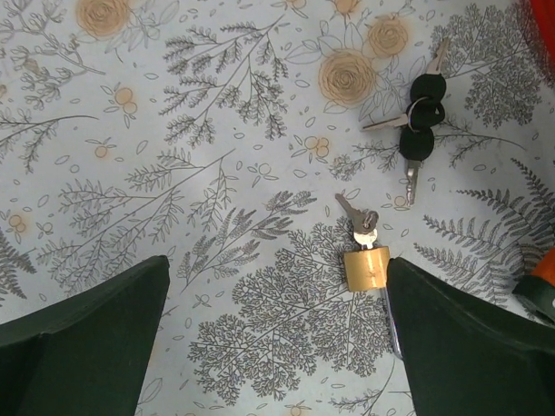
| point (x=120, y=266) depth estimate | 0.271 metres |
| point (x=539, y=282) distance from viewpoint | 0.238 metres |
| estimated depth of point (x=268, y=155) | 0.270 metres |
